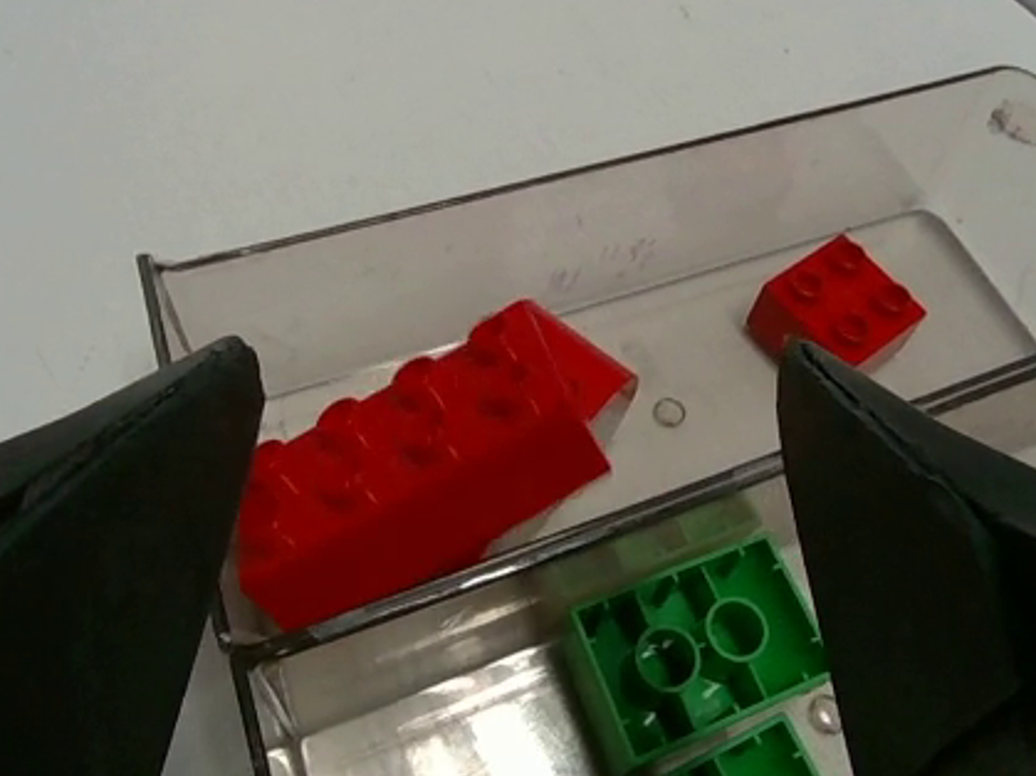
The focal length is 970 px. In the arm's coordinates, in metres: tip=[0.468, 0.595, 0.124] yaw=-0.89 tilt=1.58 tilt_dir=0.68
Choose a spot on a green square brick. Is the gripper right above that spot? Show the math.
Green square brick: at (708, 643)
Where the gripper would land: (495, 478)
Offset right in the image ≈ 0.046 m
Offset up in the image ≈ -0.018 m
Image right, in the arm's axes = (cos(yaw), sin(yaw)) = (cos(-0.89), sin(-0.89)) = (0.629, -0.777)
Image up, in the arm's axes = (-sin(yaw), cos(yaw)) = (0.777, 0.629)
Move = offset right × image right + offset up × image up = 0.046 × (0.629, -0.777) + (-0.018) × (0.777, 0.629) = (0.015, -0.047) m
New position = tip + move = (0.468, 0.595) + (0.015, -0.047) = (0.483, 0.548) m
Length of the move = √(0.015² + (-0.047)²) = 0.049 m
Lined up (within 0.02 m)? 0.049 ≥ 0.02, so no
